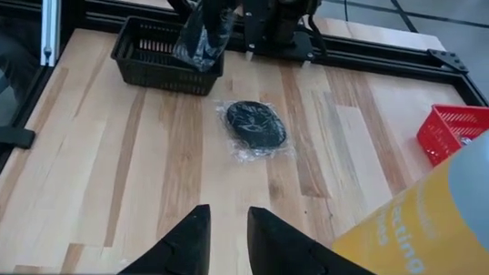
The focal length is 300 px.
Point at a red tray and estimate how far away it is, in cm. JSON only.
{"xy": [438, 131], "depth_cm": 42.5}
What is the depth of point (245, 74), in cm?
50.2
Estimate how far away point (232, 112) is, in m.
0.431
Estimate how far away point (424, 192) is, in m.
0.192
